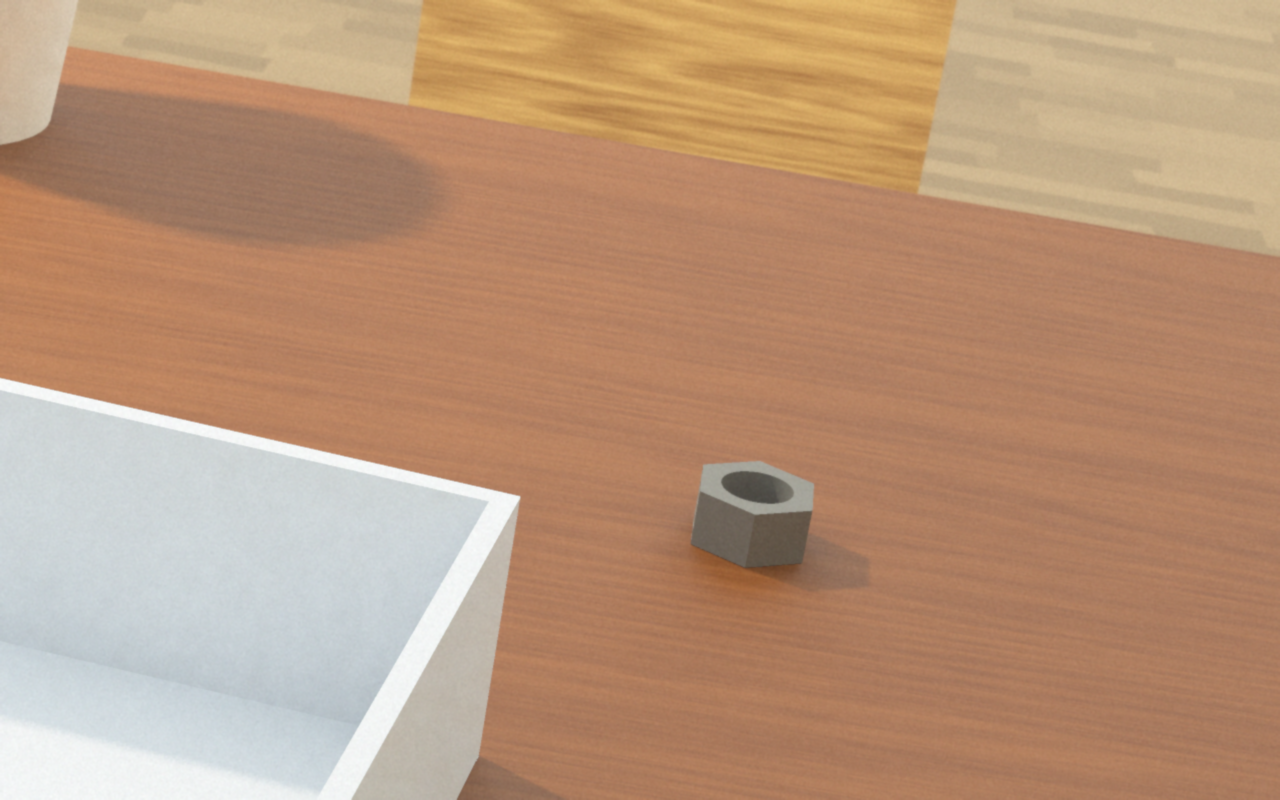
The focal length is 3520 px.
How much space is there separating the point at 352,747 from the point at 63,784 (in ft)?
0.329

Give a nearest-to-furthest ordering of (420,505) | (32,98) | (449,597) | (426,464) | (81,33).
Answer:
(449,597), (420,505), (426,464), (32,98), (81,33)

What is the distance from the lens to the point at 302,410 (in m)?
0.828

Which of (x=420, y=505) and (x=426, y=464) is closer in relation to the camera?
(x=420, y=505)

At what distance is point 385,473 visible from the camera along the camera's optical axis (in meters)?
0.669

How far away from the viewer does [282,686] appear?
689mm

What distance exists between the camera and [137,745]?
66.8 centimetres

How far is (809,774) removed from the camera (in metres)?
0.706

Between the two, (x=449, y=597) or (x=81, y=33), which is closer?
(x=449, y=597)

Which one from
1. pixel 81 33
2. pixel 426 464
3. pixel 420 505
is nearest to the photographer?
pixel 420 505

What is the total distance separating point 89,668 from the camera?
2.272ft

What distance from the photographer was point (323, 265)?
91.4 cm

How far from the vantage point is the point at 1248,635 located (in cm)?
79.8

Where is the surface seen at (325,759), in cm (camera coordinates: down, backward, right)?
(6.9, -67.5, -6.0)

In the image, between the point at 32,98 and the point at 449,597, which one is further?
the point at 32,98

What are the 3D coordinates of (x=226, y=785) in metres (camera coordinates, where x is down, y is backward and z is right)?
(0.072, -0.660, -0.078)

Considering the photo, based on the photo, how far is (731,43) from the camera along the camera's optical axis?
220.9cm

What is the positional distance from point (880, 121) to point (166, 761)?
1.595 m

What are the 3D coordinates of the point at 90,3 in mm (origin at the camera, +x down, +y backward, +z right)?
(-404, -3586, -561)

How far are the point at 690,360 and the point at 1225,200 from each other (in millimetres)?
2761

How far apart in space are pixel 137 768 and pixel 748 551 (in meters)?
0.176

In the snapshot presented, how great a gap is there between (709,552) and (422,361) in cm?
11.0

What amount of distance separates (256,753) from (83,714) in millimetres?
34
